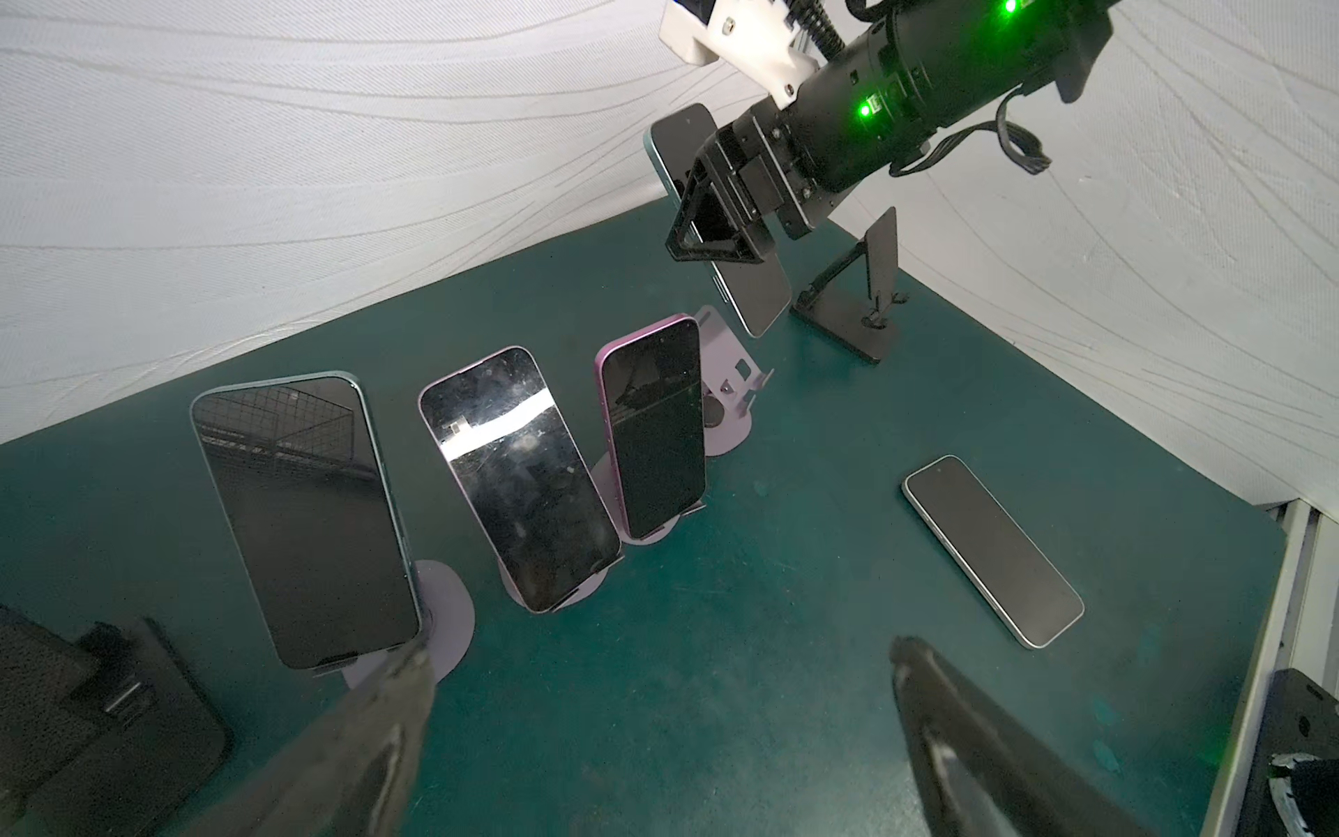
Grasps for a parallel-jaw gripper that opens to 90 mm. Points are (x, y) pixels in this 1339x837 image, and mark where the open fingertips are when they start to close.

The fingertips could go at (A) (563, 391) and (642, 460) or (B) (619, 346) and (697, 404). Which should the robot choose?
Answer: B

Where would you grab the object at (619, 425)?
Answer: [[577, 398], [713, 361]]

